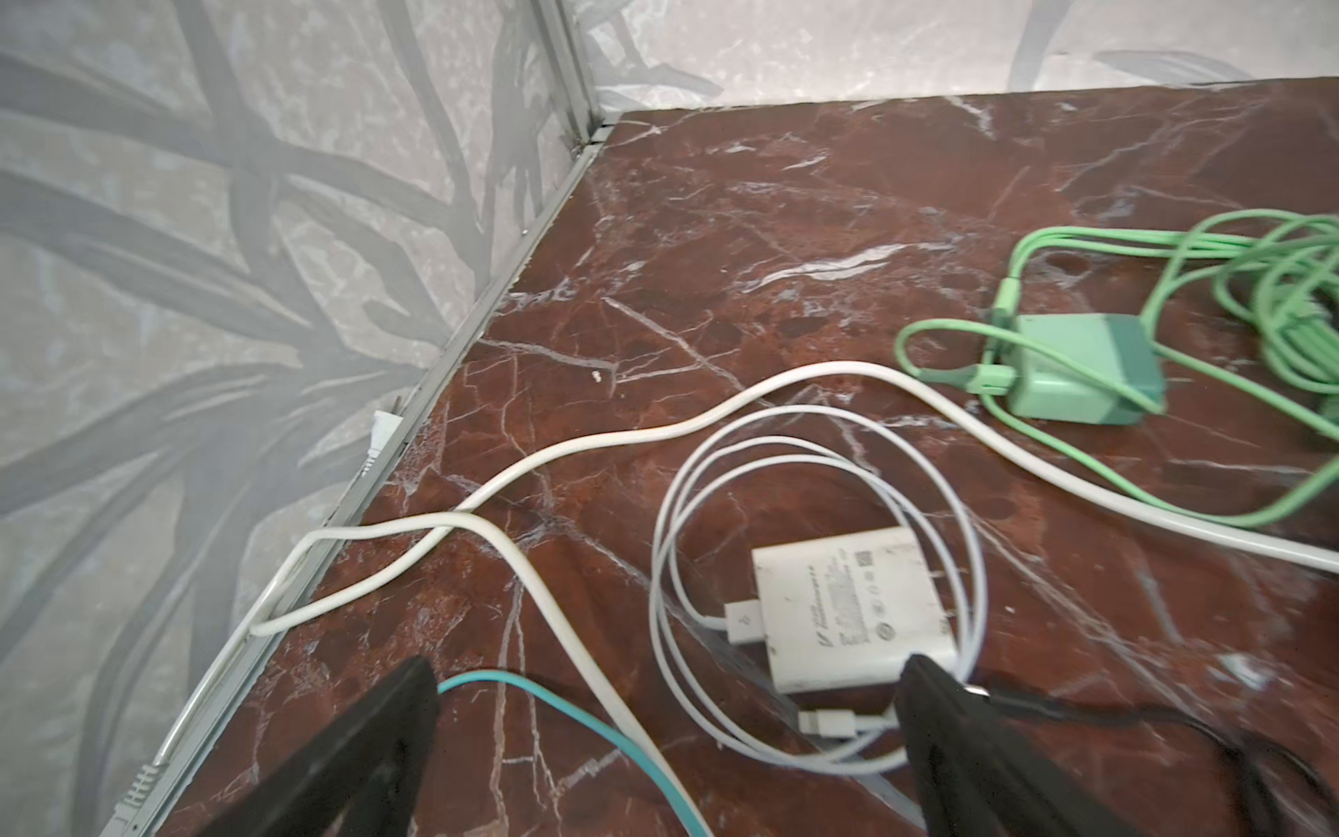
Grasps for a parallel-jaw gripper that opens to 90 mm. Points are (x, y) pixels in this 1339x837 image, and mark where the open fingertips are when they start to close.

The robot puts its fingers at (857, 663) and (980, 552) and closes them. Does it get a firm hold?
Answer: No

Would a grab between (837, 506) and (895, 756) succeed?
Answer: Yes

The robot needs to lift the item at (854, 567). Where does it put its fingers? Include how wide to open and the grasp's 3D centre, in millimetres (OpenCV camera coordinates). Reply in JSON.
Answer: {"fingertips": [[837, 525], [892, 727]], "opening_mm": 68, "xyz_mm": [74, 71, 178]}

